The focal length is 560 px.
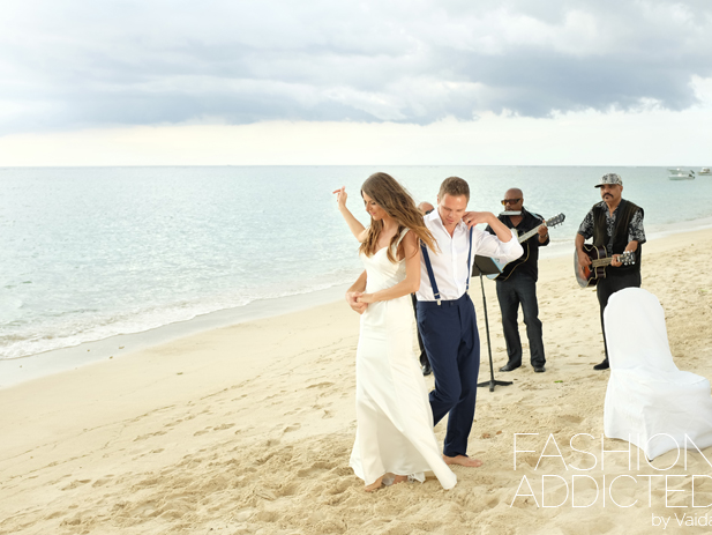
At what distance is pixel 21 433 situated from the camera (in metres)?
6.23

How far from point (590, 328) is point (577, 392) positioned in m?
2.74

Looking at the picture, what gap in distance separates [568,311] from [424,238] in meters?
6.38

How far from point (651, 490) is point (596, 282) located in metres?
3.05

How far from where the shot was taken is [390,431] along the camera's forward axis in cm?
349

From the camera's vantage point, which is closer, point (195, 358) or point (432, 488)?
point (432, 488)

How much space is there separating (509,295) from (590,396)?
1.57 m

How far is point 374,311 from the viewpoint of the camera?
11.1ft

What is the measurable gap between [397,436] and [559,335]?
4.65 m

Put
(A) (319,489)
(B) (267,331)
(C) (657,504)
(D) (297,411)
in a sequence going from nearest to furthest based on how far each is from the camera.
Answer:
(C) (657,504) → (A) (319,489) → (D) (297,411) → (B) (267,331)

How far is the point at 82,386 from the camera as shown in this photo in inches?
309

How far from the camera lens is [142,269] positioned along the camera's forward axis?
18860 mm

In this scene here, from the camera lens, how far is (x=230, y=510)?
3.60 meters

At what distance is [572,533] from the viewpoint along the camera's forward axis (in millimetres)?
2911

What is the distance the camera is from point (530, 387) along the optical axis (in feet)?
18.1

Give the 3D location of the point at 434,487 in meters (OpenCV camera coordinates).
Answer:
(0.49, 1.38, 3.53)

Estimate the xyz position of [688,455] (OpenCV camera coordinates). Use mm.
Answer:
(2044, 1157, 3484)

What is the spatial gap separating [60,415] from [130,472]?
2670 millimetres

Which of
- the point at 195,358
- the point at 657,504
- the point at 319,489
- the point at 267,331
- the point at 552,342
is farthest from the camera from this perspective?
the point at 267,331

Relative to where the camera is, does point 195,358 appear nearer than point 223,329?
Yes

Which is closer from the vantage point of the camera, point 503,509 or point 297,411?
point 503,509

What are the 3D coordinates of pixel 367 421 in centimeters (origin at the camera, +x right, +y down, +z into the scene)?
(7, 95, 347)

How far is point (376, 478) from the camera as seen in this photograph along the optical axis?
3552mm
